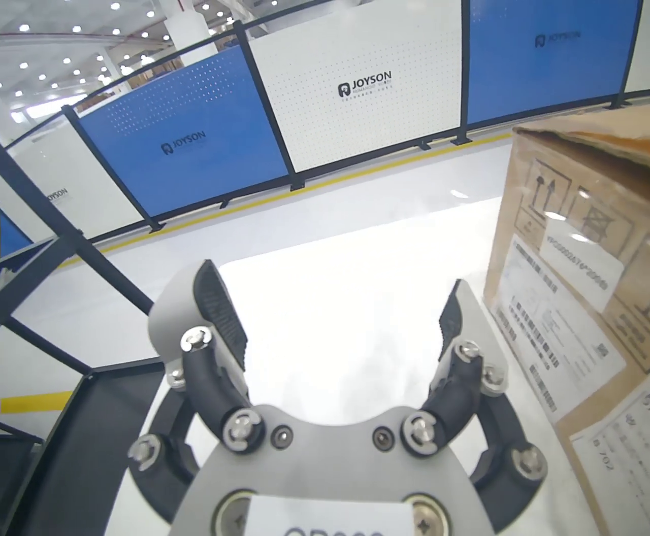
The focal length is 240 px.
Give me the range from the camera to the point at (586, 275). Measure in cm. Depth: 11.1 cm.
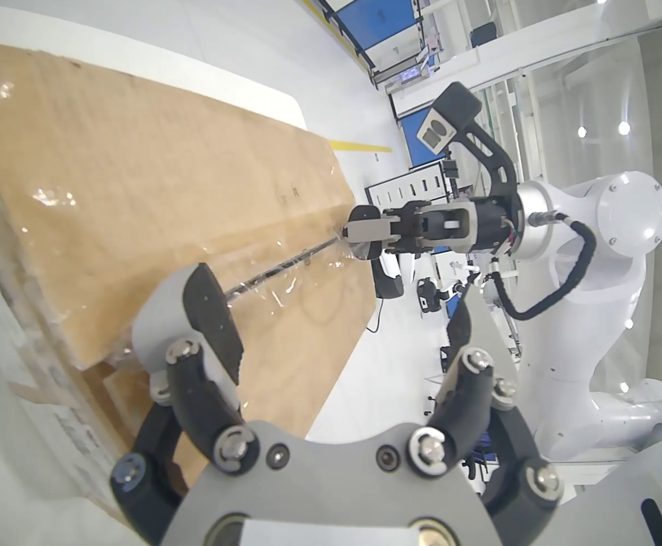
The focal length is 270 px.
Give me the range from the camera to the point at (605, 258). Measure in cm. Depth: 22.9 cm.
